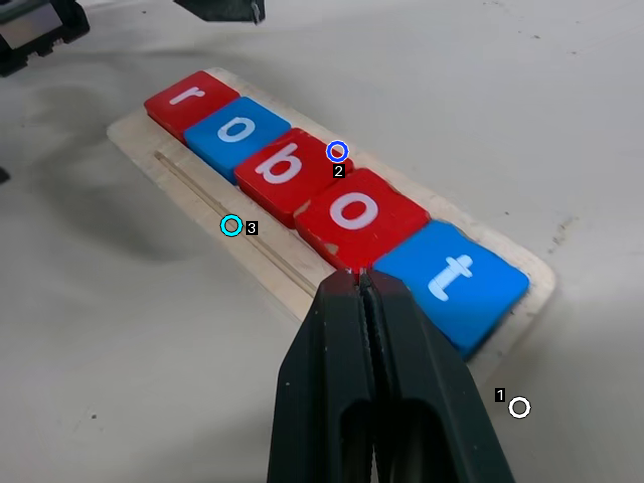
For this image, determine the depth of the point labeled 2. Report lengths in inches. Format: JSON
{"result_in": 5.5}
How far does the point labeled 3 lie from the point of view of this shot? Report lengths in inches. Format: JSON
{"result_in": 5.3}
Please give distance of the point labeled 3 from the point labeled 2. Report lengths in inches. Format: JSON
{"result_in": 1.8}
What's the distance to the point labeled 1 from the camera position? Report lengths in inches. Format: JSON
{"result_in": 3.7}
